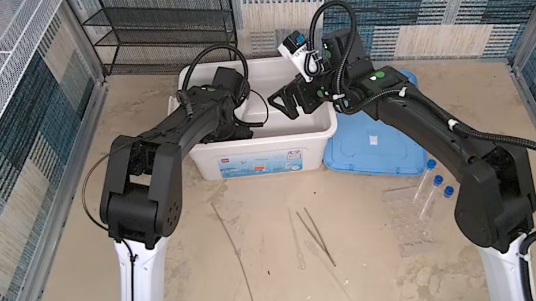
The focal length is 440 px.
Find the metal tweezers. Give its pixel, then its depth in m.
(322, 244), 0.901 m
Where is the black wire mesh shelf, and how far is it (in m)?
(136, 4), 1.109 m
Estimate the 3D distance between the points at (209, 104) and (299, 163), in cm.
31.4
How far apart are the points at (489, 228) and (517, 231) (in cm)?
7.2
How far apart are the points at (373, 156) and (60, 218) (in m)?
0.73
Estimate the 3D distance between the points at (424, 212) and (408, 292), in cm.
16.0
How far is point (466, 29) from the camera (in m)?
1.21
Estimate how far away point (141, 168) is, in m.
0.61
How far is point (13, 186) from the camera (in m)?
0.88
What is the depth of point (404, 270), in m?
0.87
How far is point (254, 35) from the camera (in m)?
1.20
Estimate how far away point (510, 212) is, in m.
0.56
